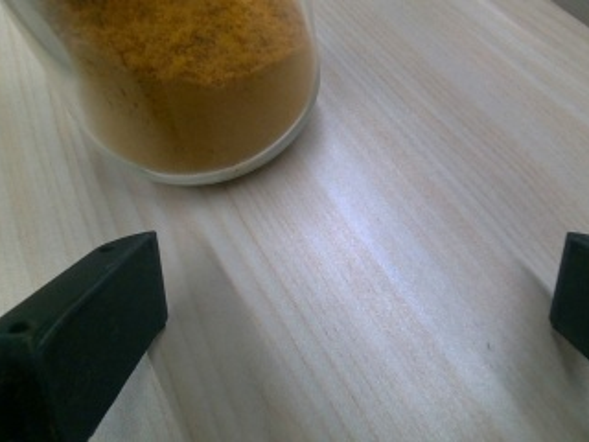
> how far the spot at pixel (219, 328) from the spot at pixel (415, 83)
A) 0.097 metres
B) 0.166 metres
A)
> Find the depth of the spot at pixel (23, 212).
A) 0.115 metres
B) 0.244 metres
A)
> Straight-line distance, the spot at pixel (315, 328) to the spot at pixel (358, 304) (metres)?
0.012 metres
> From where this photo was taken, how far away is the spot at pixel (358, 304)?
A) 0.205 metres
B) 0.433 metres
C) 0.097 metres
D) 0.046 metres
C)
